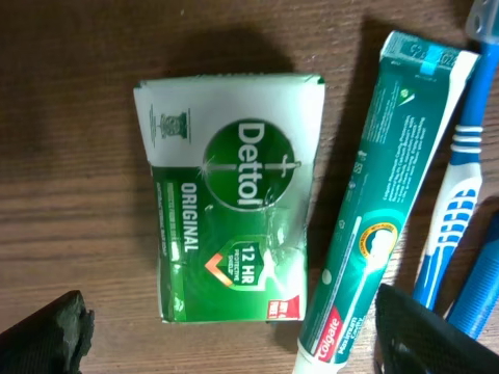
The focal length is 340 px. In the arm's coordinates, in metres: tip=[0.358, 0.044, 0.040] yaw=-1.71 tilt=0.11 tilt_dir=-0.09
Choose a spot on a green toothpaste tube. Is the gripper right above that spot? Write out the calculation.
Green toothpaste tube: at (387, 197)
Going straight down, the gripper lands at: (217, 272)
Error right in the image ≈ 0.059 m
Error up in the image ≈ 0.022 m
Image right, in the arm's axes = (cos(yaw), sin(yaw)) = (cos(-1.71), sin(-1.71)) = (-0.139, -0.990)
Image up, in the arm's axes = (-sin(yaw), cos(yaw)) = (0.990, -0.139)
Move = error right · image right + error up · image up = 0.059 · (-0.139, -0.990) + 0.022 · (0.990, -0.139) = (0.014, -0.061) m
Goal = tip + move = (0.358, 0.044) + (0.014, -0.061) = (0.372, -0.017) m
Length of the move = √(0.014² + (-0.061)²) = 0.063 m
Lined up (within 0.02 m)? 0.063 ≥ 0.02, so no
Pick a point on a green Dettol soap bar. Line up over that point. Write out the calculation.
Green Dettol soap bar: at (231, 224)
Going straight down, the gripper lands at: (217, 272)
Error right in the image ≈ 0.004 m
Error up in the image ≈ 0.018 m
Image right, in the arm's axes = (cos(yaw), sin(yaw)) = (cos(-1.71), sin(-1.71)) = (-0.139, -0.990)
Image up, in the arm's axes = (-sin(yaw), cos(yaw)) = (0.990, -0.139)
Move = error right · image right + error up · image up = 0.004 · (-0.139, -0.990) + 0.018 · (0.990, -0.139) = (0.017, -0.006) m
Goal = tip + move = (0.358, 0.044) + (0.017, -0.006) = (0.375, 0.038) m
Length of the move = √(0.017² + (-0.006)²) = 0.018 m
Lined up to begin with (within 0.02 m)? 0.018 < 0.02, so yes
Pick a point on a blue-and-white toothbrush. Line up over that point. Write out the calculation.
Blue-and-white toothbrush: at (465, 178)
Going straight down, the gripper lands at: (217, 272)
Error right in the image ≈ 0.087 m
Error up in the image ≈ 0.029 m
Image right, in the arm's axes = (cos(yaw), sin(yaw)) = (cos(-1.71), sin(-1.71)) = (-0.139, -0.990)
Image up, in the arm's axes = (-sin(yaw), cos(yaw)) = (0.990, -0.139)
Move = error right · image right + error up · image up = 0.087 · (-0.139, -0.990) + 0.029 · (0.990, -0.139) = (0.017, -0.090) m
Goal = tip + move = (0.358, 0.044) + (0.017, -0.090) = (0.375, -0.046) m
Length of the move = √(0.017² + (-0.090)²) = 0.092 m
Lined up to begin with (within 0.02 m)? 0.092 ≥ 0.02, so no
